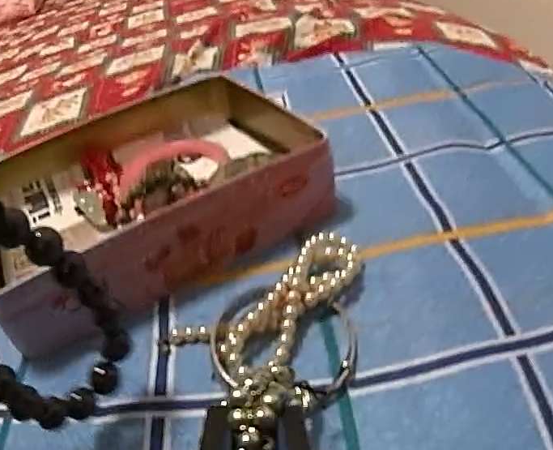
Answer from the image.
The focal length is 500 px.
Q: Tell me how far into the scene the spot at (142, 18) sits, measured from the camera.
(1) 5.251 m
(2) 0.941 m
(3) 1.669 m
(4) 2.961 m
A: (2) 0.941 m
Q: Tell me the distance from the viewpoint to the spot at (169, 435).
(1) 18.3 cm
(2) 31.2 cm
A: (1) 18.3 cm
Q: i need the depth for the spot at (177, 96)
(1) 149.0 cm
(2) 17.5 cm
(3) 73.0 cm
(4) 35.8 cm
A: (4) 35.8 cm
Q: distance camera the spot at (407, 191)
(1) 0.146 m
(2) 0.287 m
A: (2) 0.287 m
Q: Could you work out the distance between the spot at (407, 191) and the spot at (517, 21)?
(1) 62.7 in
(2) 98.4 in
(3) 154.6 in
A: (1) 62.7 in
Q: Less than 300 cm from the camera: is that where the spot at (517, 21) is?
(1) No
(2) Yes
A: (2) Yes
